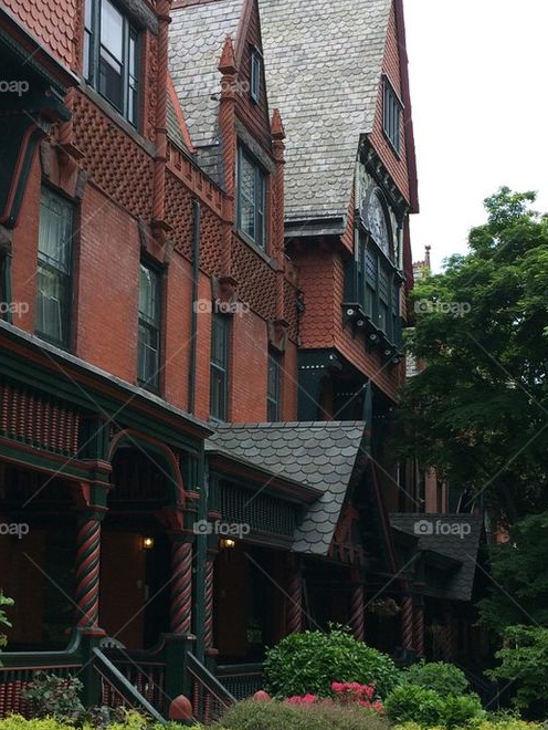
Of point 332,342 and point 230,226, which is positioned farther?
point 332,342

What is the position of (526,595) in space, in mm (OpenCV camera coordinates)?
(5975, 5466, 28245)

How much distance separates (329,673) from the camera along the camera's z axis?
16.4 meters

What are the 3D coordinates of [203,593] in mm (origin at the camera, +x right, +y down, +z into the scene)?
(-924, 3014, 15520)

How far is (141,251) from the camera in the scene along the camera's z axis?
19.0 meters

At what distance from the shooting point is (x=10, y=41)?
44.1 feet

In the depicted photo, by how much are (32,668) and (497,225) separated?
2639cm

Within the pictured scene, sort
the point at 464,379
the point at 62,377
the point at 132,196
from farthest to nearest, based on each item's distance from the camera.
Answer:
the point at 464,379, the point at 132,196, the point at 62,377

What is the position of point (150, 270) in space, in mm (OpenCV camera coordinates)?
(-2034, -1547, 19684)

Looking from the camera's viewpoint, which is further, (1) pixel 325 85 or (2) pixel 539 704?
(1) pixel 325 85

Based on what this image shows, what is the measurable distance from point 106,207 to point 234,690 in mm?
7225

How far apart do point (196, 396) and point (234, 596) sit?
428cm

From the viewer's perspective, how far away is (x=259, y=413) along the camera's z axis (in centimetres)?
2403

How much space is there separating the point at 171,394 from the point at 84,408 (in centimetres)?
770

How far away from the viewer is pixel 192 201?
20974 mm

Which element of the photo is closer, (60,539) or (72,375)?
(72,375)

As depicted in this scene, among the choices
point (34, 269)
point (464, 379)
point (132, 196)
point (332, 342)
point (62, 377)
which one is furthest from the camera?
point (464, 379)

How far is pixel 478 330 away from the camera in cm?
3288

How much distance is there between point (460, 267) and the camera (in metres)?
33.7

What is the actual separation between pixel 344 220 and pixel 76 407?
15.8 metres

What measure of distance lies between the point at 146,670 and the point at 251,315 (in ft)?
34.1

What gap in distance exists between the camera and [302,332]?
26.8 m

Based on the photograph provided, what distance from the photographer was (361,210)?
2893 centimetres
